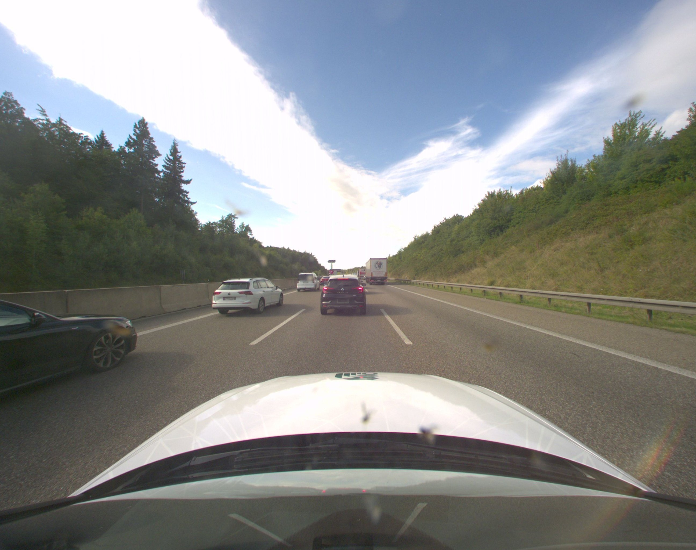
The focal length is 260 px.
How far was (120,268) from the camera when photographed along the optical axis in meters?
32.7

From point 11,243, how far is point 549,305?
1648 inches

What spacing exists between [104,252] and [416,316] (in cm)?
3868

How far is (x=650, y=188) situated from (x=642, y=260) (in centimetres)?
1329

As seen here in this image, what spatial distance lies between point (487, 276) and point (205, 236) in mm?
64917

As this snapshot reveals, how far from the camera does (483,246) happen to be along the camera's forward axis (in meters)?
37.3

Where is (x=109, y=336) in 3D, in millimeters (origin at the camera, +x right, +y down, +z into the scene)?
(-4063, 1035, 4348)

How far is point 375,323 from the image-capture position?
820 cm

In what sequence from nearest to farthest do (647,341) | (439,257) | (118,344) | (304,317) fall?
(118,344) → (647,341) → (304,317) → (439,257)

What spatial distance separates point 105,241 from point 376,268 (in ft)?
115

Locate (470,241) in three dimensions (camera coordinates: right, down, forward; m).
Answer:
(19.68, -5.22, 43.49)

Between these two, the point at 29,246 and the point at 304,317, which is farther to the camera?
the point at 29,246

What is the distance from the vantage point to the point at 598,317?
893 centimetres

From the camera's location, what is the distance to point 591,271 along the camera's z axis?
14672mm

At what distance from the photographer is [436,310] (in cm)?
1104

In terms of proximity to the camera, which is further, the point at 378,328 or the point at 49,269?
the point at 49,269

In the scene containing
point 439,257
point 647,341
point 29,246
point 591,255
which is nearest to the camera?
point 647,341

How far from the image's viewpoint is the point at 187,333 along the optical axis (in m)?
7.18

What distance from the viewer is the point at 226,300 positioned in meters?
9.89

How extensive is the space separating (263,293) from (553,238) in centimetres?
2496

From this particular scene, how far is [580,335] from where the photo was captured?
6.26 metres

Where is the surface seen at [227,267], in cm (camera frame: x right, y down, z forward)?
(-3045, -136, 6336)

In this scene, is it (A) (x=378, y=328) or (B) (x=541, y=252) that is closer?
(A) (x=378, y=328)
